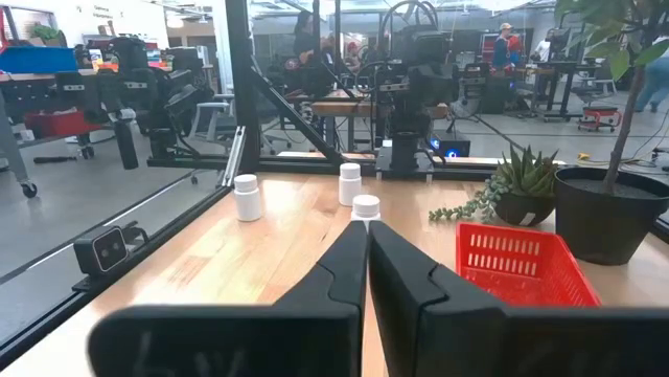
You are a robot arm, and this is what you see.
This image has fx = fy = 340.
Picture-wise, is the red basket near (516, 262) up or down from the white cap near (366, 202)?
(1) down
(2) up
Answer: (1)
To get to the red basket near (516, 262), must the white cap near (366, 202) move right or left in the picture?
(1) left
(2) right
Answer: (2)
